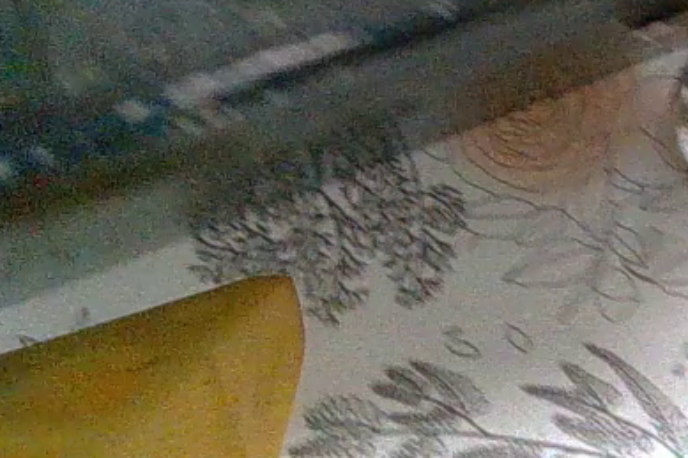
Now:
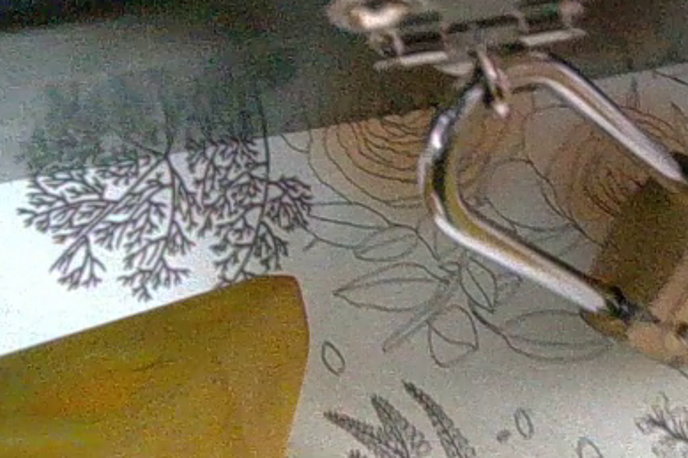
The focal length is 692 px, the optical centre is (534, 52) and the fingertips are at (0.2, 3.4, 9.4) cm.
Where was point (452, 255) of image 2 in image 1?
[598, 224]
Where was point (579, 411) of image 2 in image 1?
out of view
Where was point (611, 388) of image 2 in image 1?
out of view
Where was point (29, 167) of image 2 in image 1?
[190, 225]
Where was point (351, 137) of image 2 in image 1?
[485, 138]
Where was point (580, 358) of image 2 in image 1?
out of view
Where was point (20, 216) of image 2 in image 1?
[193, 272]
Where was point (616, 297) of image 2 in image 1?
out of view
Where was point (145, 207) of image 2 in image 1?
[312, 241]
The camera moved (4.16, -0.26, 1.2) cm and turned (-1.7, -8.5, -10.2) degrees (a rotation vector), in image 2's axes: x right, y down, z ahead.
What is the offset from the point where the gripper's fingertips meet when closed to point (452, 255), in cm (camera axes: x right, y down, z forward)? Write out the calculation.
Match in image 1: (598, 224)
Lens distortion: small
Without the rotation = (598, 224) rotated by (1.7, 8.5, 10.2) degrees = (672, 224)
Parallax in x = 672 - 452 = 220 px
Pixels from centre = 672 - 534 = 138 px
Depth = (focal length * move right - pixels from centre * move ahead) / parallax = (692 * 4.16 - 138 * 1.2) / 220 = (2878.72 - 165.6) / 220 = 2713.12 / 220 = 12.3 cm
Right of the camera = (x - centre x) * depth / focal length = (452 - 534) * 12.3 / 692 = -1.5 cm
Down from the camera = (y - centre y) * depth / focal length = (255 - 52) * 12.3 / 692 = 3.6 cm
Offset = (right, down, depth) - fingertips = (-1.5, 3.6, 12.3) - (0.2, 3.4, 9.4) = (-1.7, 0.2, 2.9) cm
Between the fingers? no
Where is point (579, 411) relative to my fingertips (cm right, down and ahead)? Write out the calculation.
Match in image 1: out of view, so can't triangulate
Depth by eye ≈ 11.9 cm
Right of the camera = (x - centre x) * depth / focal length = (579 - 534) * 11.9 / 692 = 0.8 cm
Down from the camera = (y - centre y) * depth / focal length = (411 - 52) * 11.9 / 692 = 6.2 cm
Offset = (right, down, depth) - fingertips = (0.8, 6.2, 11.9) - (0.2, 3.4, 9.4) = (0.6, 2.8, 2.5) cm
Between the fingers? no
